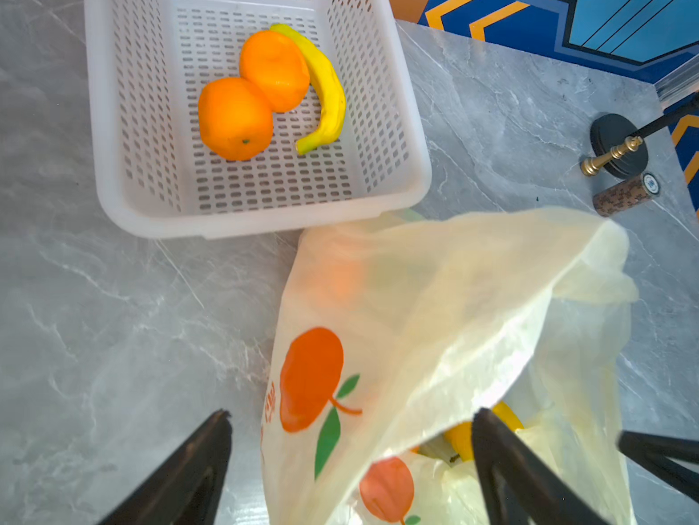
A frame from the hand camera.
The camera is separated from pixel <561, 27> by 20.0in.
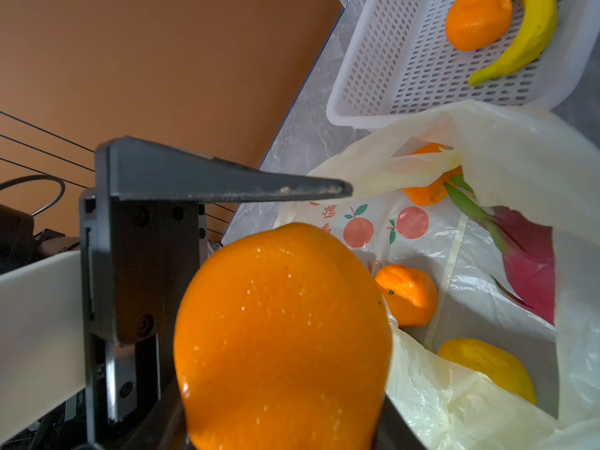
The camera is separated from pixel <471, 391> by 8.7in.
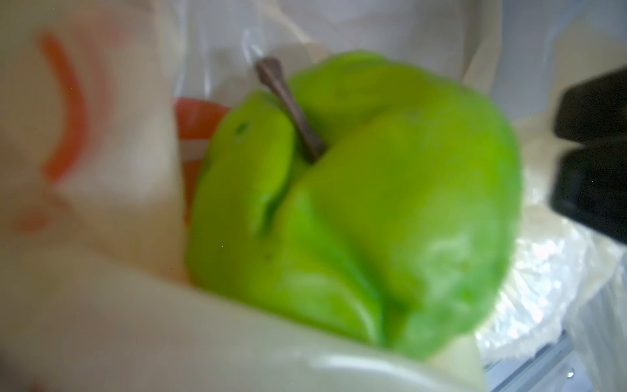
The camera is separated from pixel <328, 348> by 2.1in.
